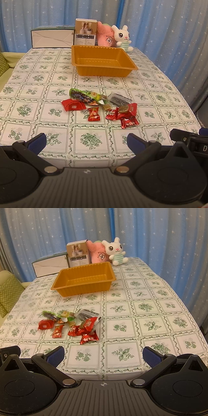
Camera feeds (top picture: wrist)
the flat red packet @ (73, 105) how wide
A: 68 mm
B: 33 mm
Answer: B
Next, the distance between the pink plush @ (105, 37) and the orange tray @ (103, 67).
A: 662 mm
B: 388 mm
Answer: B
Compare the depth of the small carton @ (86, 34) and the long green bag @ (85, 97). Which is farther?
A: the long green bag
B: the small carton
Answer: B
Which of the white bunny plush @ (122, 39) and the flat red packet @ (73, 105) is the camera farther from?
A: the white bunny plush
B: the flat red packet
Answer: A
